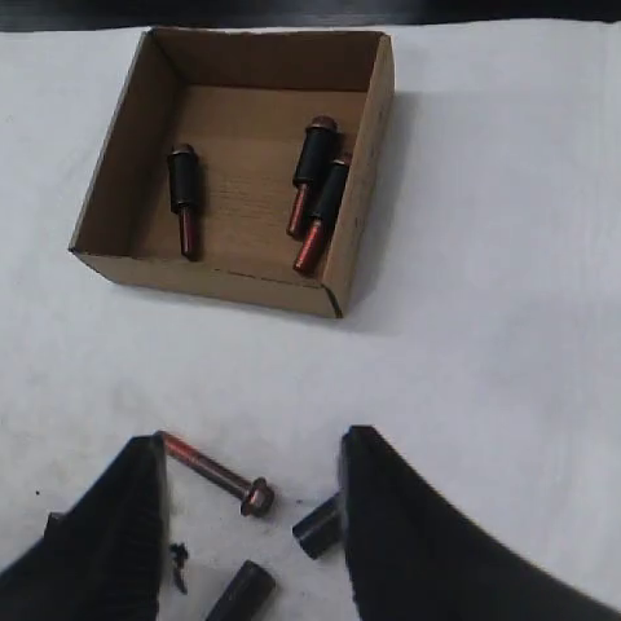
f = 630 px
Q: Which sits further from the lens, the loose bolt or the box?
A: The box.
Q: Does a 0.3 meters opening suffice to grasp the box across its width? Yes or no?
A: Yes.
